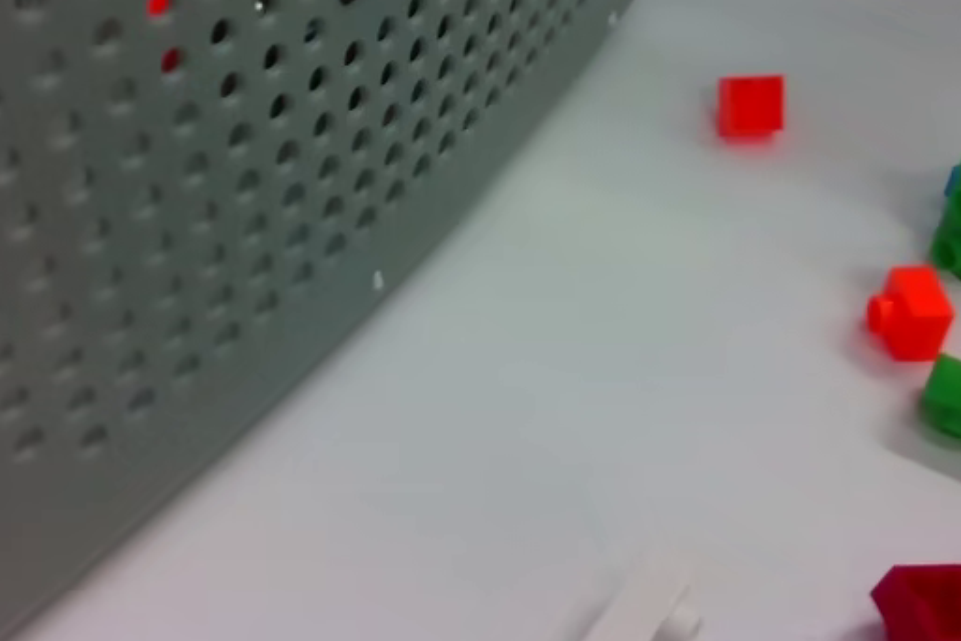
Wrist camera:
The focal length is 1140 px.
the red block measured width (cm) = 1.8
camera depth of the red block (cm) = 31.7
